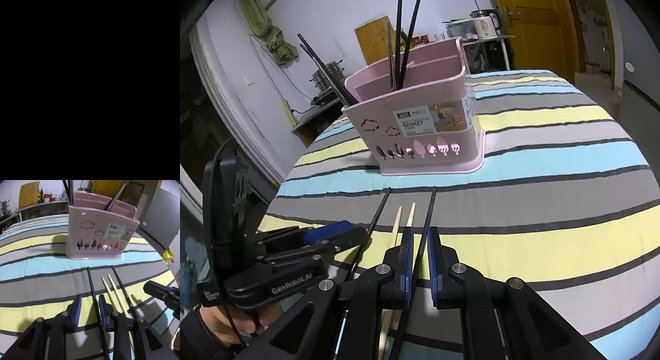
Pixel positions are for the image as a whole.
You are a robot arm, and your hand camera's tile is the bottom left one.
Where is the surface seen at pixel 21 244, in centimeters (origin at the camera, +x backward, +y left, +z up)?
(-18.0, 19.8, 7.8)

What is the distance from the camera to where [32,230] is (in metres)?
0.234

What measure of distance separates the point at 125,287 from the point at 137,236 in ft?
1.077

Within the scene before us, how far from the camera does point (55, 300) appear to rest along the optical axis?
120mm

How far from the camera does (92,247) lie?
17.4 centimetres

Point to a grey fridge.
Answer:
[164, 221]

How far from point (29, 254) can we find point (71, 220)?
0.127 meters

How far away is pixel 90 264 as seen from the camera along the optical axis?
0.180 m

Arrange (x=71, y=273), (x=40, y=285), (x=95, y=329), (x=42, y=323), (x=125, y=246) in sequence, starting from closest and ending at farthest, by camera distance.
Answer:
(x=42, y=323)
(x=95, y=329)
(x=40, y=285)
(x=71, y=273)
(x=125, y=246)

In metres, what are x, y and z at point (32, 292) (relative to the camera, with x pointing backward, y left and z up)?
(-0.117, 0.098, -0.037)

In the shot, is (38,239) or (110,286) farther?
(38,239)

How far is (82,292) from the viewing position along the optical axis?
0.138m

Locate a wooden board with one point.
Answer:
(28, 194)

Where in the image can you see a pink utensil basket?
(100, 234)

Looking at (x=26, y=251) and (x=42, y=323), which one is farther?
(x=26, y=251)

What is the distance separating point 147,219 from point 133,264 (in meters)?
1.081

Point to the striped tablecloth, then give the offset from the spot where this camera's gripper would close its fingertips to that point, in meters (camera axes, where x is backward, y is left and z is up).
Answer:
(21, 266), offset (-0.013, 0.147, 0.054)

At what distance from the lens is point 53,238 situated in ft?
0.710

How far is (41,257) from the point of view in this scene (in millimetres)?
167

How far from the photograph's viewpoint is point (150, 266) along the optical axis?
224 mm
